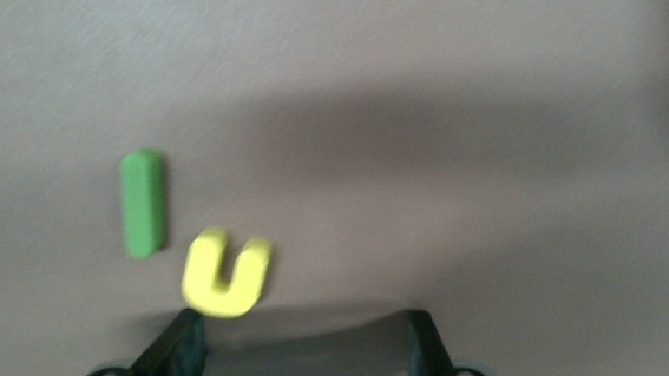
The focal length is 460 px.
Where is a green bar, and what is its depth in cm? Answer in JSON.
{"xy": [143, 169], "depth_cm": 13.3}
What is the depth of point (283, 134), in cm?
13.7
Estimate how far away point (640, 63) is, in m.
0.134
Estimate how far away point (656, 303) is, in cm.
14.9
